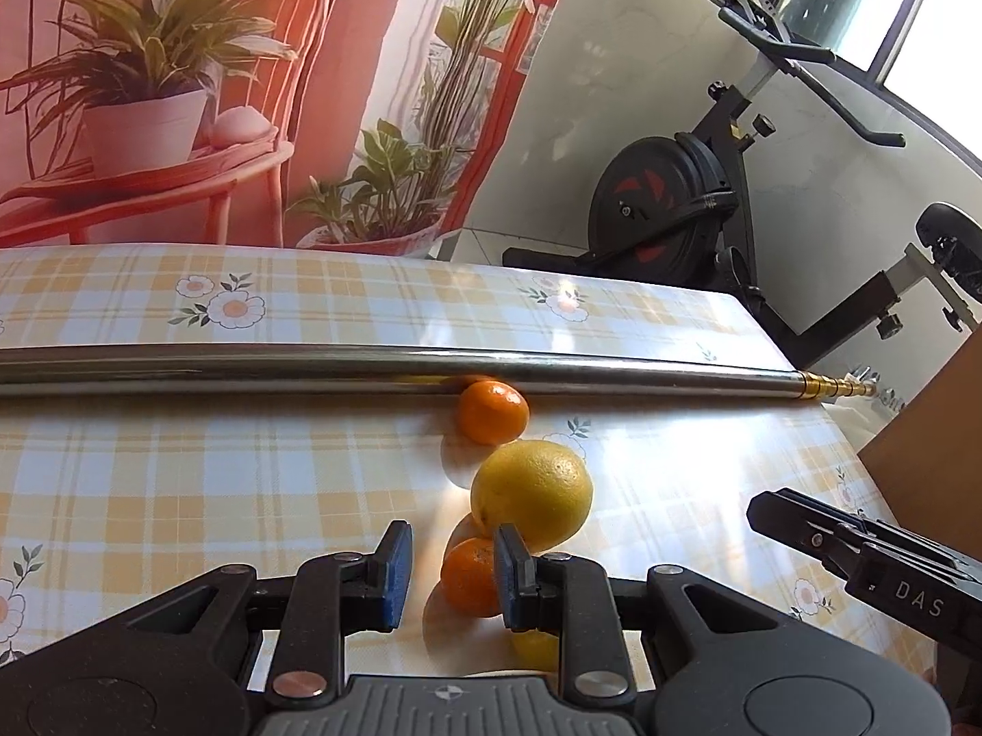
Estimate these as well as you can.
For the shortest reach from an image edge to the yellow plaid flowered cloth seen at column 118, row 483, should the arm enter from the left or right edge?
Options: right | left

left

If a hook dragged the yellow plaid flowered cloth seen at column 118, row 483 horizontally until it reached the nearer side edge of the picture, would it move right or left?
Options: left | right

left

